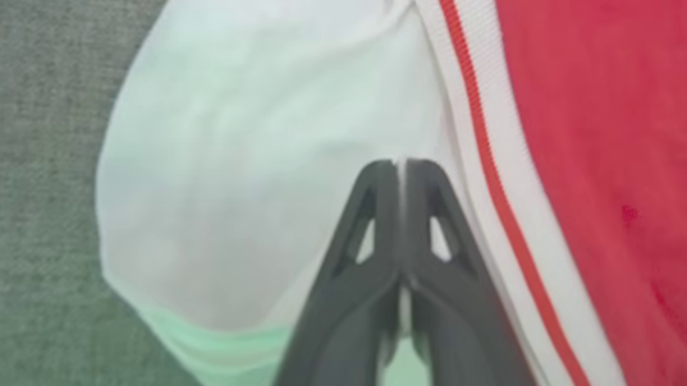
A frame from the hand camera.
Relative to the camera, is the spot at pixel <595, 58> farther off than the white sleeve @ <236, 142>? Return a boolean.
True
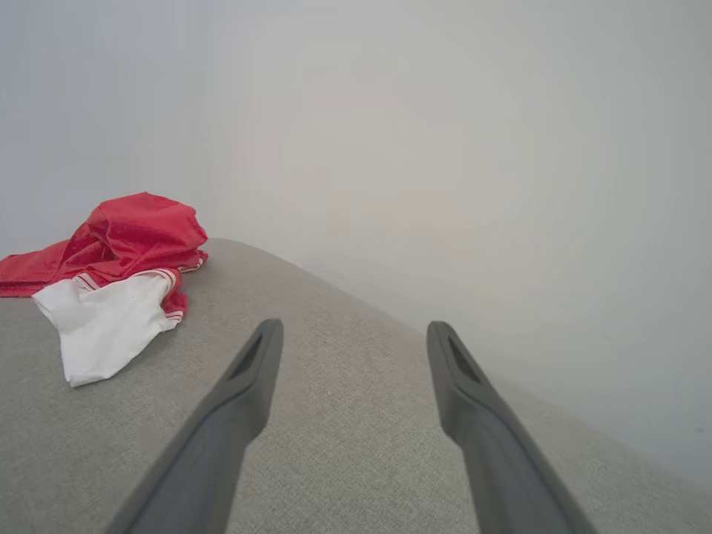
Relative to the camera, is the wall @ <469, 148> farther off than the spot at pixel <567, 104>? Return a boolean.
True
